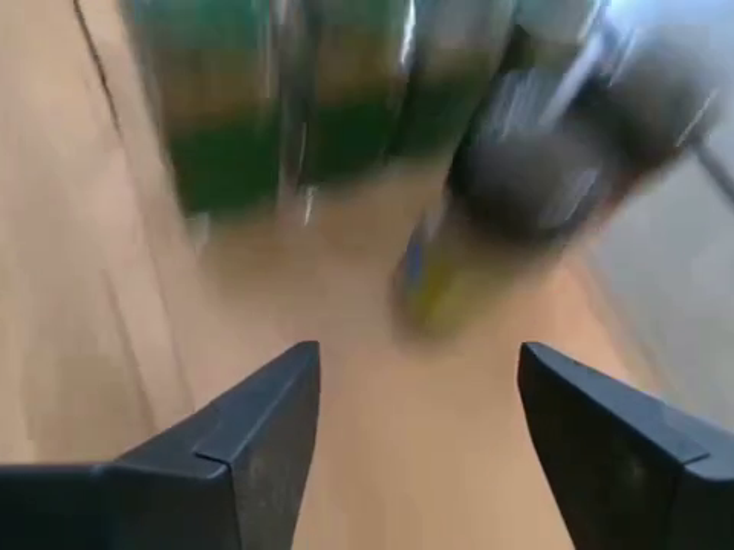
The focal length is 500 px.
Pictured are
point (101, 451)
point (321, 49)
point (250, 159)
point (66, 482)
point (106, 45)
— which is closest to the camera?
point (66, 482)

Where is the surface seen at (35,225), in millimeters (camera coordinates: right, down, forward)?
(-167, -25, 252)

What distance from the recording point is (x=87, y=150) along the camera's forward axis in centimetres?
27.7

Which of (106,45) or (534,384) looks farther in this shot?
(106,45)

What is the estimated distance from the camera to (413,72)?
0.620 feet

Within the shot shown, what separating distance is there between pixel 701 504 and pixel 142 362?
23.0 centimetres

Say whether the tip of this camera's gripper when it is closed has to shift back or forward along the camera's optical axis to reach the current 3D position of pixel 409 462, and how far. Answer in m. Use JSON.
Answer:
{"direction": "forward", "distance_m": 0.086}

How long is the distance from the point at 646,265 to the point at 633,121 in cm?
141.2

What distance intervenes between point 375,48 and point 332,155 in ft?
0.184

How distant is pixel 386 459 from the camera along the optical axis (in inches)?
7.63

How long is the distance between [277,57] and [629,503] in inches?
5.95

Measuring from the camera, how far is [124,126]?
0.945 ft

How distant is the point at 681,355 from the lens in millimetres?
1269

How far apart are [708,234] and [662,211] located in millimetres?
159

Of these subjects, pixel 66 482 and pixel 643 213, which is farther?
pixel 643 213

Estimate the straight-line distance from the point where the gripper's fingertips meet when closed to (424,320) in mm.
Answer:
112

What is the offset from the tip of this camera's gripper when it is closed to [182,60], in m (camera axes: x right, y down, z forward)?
(-0.065, -0.081, 0.033)

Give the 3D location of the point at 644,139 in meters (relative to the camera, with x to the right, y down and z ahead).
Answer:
(0.091, -0.044, 0.159)

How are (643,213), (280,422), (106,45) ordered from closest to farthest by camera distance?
(280,422) → (106,45) → (643,213)

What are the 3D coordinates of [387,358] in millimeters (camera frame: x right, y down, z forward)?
(9, 36, 212)

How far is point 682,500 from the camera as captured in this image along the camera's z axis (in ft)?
0.184

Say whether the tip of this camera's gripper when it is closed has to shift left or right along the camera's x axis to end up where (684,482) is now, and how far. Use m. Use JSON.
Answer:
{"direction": "right", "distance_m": 0.024}

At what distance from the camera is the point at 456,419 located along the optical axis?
8.12 inches

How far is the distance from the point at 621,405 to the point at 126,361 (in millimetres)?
220

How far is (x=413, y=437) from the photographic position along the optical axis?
200mm

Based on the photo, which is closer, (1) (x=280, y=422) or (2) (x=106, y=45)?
(1) (x=280, y=422)

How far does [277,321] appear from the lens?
0.210 metres
